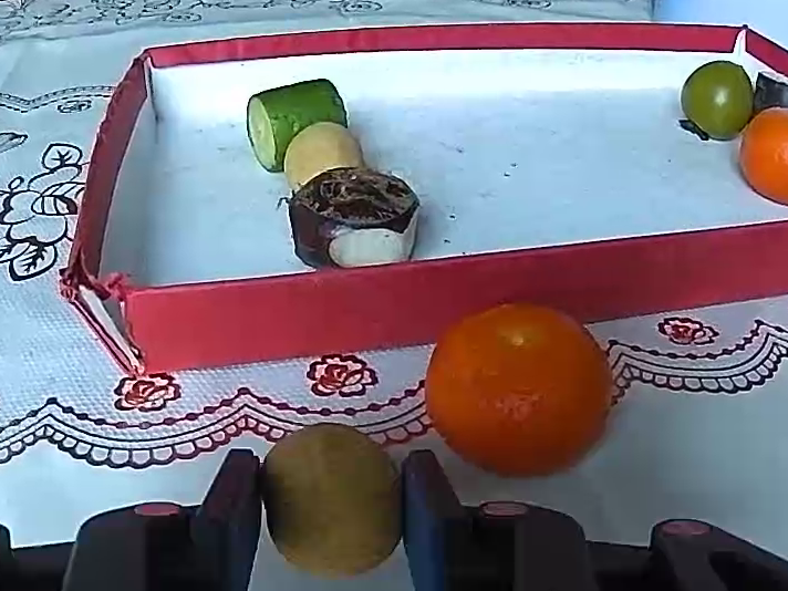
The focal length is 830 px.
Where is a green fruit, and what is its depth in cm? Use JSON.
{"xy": [717, 97], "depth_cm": 32.8}
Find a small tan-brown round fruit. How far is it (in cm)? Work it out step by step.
Position in the image: (333, 499)
Edges: (329, 424), (333, 577)
Apparent span = √((333 − 329)² + (577 − 424)²) = 153 px
Actual span ≈ 2.7 cm
Distance from the camera = focal length × actual span / apparent span = 830 × 2.7 / 153 = 14.6 cm
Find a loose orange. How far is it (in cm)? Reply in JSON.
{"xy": [518, 389], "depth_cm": 17.9}
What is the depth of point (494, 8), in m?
0.528
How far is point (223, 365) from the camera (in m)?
0.223
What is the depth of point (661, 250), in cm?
22.1
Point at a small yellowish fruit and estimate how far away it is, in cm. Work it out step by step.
Position in the image: (324, 153)
Edges: (283, 162), (357, 140)
Apparent span = √((357 − 283)² + (162 − 140)²) = 77 px
Actual span ≈ 2.7 cm
Distance from the camera = focal length × actual span / apparent span = 830 × 2.7 / 77 = 29.1 cm
